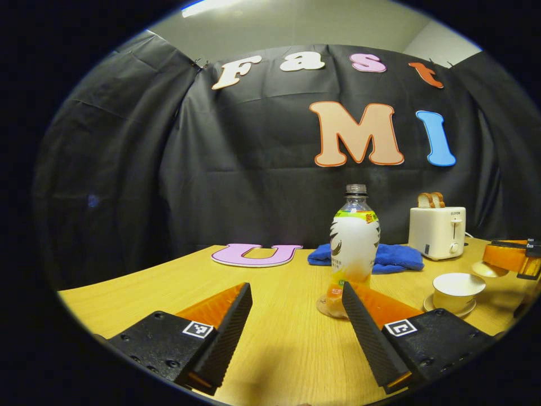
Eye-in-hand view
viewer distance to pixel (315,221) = 71.8 cm.
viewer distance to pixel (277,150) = 74.3 cm.
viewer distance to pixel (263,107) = 75.7 cm.
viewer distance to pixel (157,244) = 76.1 cm.
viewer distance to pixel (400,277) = 31.1 cm.
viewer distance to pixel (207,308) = 9.7 cm.
